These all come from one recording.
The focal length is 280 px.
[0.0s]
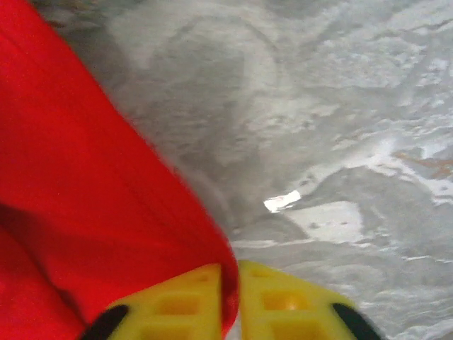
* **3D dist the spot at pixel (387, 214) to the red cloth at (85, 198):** 11.8 centimeters
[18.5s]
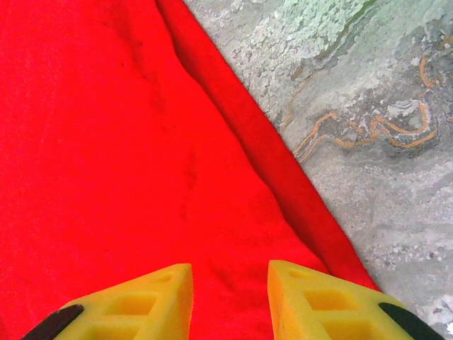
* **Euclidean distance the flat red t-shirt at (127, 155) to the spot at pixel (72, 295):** 12.3 centimeters
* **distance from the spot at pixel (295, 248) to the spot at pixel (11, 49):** 29.1 centimeters
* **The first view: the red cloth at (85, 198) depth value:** 9.2 centimeters
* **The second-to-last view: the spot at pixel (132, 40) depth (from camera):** 8.6 centimeters
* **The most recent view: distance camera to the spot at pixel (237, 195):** 15.0 centimeters
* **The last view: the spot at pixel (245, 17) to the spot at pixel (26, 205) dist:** 23.5 centimeters
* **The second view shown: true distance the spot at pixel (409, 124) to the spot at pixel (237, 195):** 8.6 centimeters
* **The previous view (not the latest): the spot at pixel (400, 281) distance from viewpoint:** 12.9 centimeters
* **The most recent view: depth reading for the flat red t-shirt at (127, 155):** 18.5 centimeters
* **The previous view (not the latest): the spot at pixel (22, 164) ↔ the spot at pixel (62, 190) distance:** 1.4 centimeters
